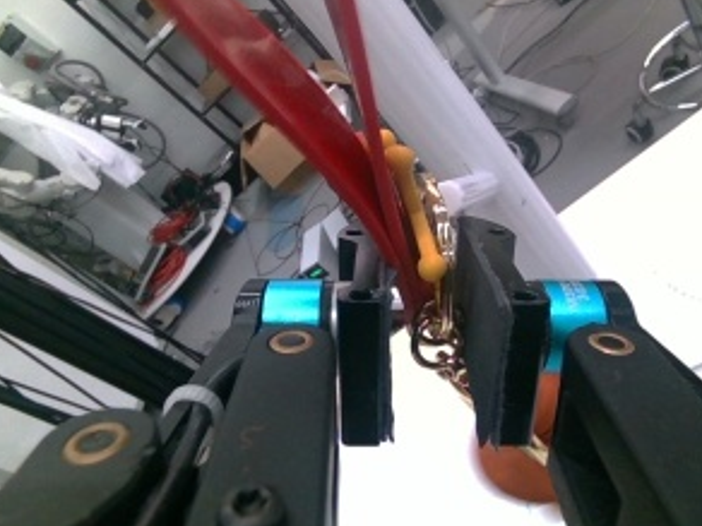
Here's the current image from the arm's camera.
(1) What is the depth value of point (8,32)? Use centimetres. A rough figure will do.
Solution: 269 centimetres.
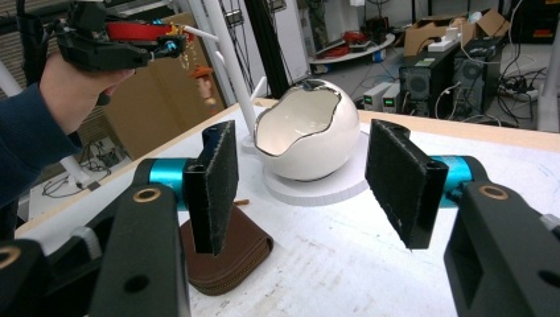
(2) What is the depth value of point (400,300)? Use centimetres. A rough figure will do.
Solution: 23 centimetres.
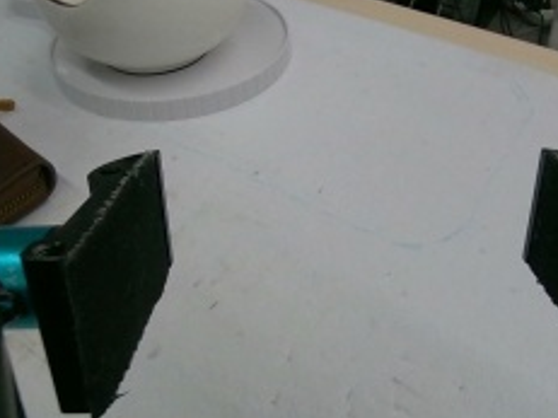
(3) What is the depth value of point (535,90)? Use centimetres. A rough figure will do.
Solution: 34 centimetres.
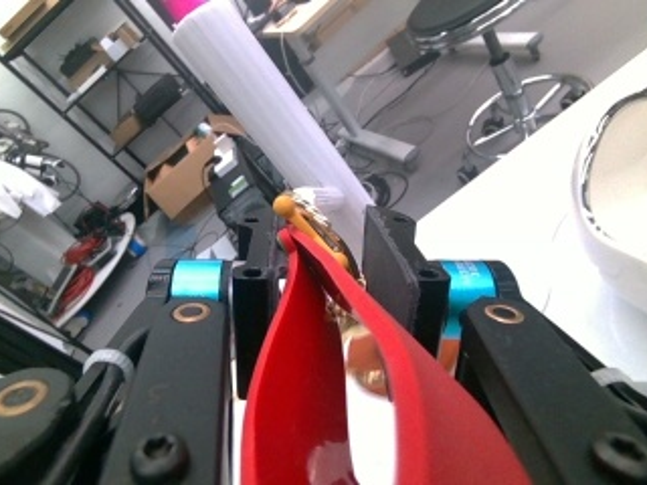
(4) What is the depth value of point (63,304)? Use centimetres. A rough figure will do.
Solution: 233 centimetres.
